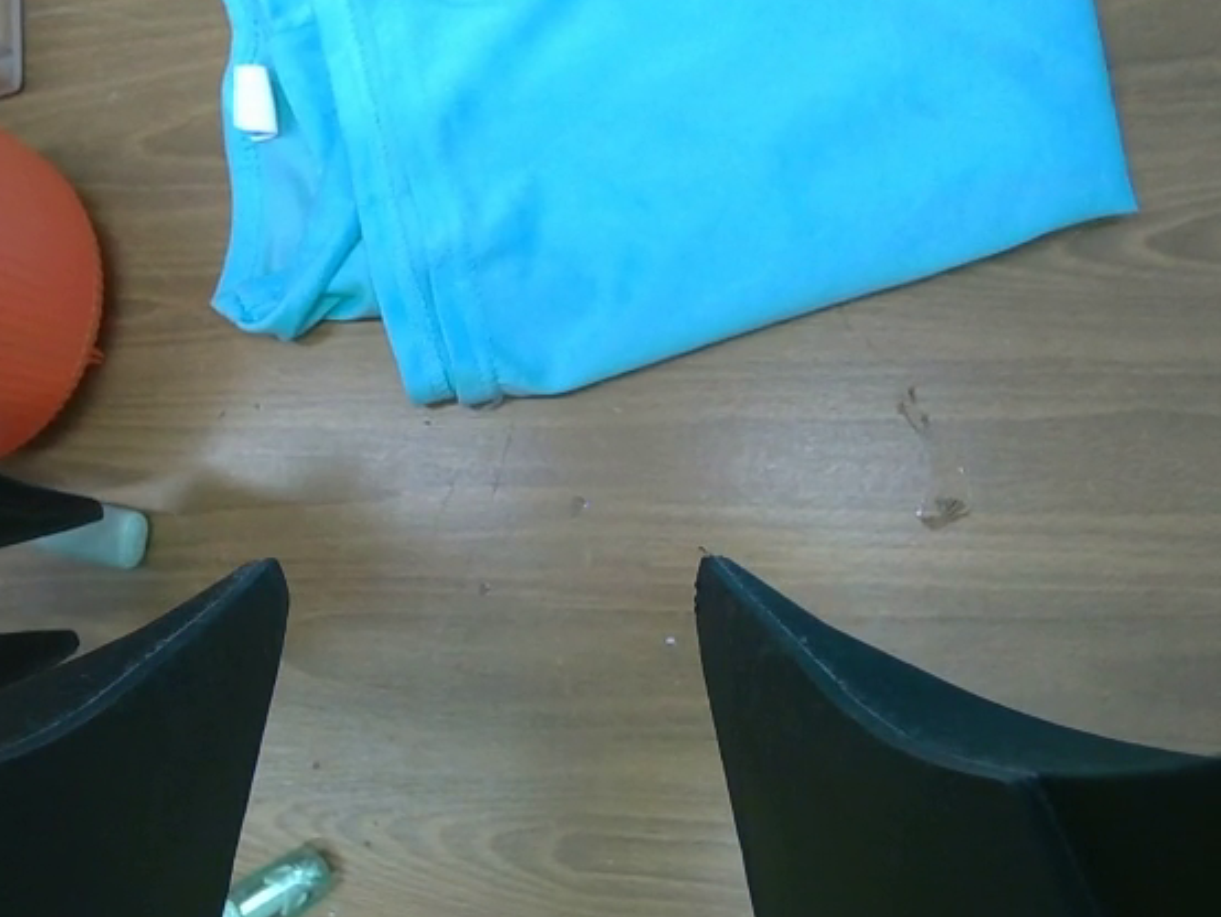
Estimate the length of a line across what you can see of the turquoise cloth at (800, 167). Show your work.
Real size ≈ 32.5 cm
Edge pixels: (232, 167), (1125, 167)
Size in the image = 1125 − 232 = 893 px
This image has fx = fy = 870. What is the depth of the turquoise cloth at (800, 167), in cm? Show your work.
Depth = focal length × real size / size in the image = 870 × 32.5 / 893 = 31.7 cm
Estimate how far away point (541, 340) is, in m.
0.312
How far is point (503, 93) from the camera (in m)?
0.318
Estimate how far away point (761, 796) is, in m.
0.111
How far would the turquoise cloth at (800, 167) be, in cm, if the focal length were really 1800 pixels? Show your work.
Depth = focal length × real size / size in the image = 1800 × 32.5 / 893 = 65.5 cm
